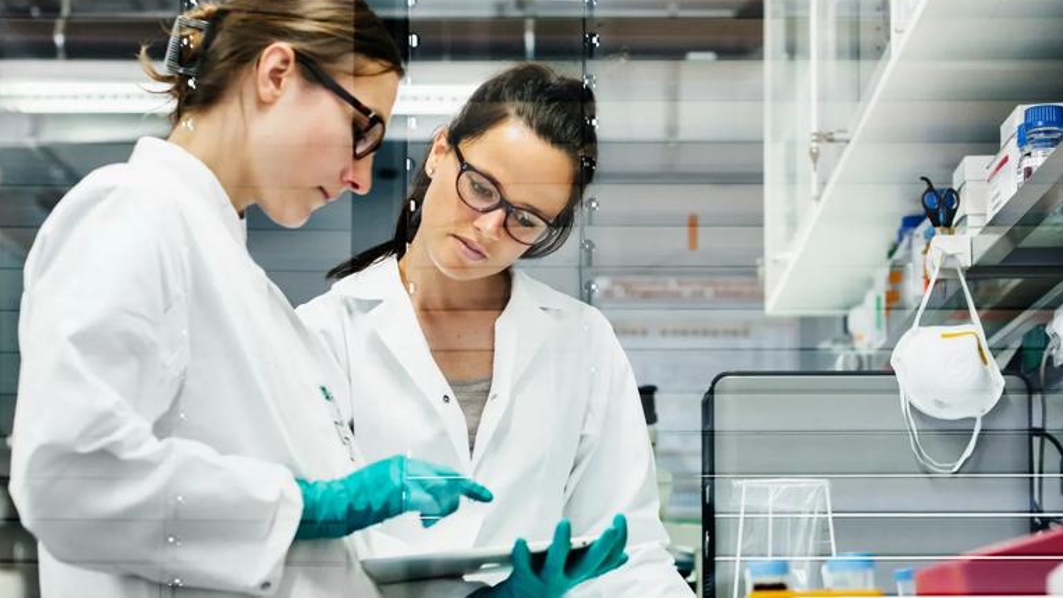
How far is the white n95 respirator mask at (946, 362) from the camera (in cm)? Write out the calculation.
Edges: (941, 251), (952, 474)
Real size parallel to the image plane ~ 33.6 cm
Apparent size = sqrt((952 - 941)**2 + (474 - 251)**2) = 223 px
Focal length ~ 1580 px
Depth = focal length * real size / apparent size = 1580 * 33.6 / 223 = 238.1 cm
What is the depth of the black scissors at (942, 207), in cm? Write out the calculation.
Edges: (921, 177), (950, 230)
Real size parallel to the image plane ~ 9.8 cm
Apparent size = sqrt((950 - 921)**2 + (230 - 177)**2) = 60 px
Depth = focal length * real size / apparent size = 1580 * 9.8 / 60 = 258.1 cm
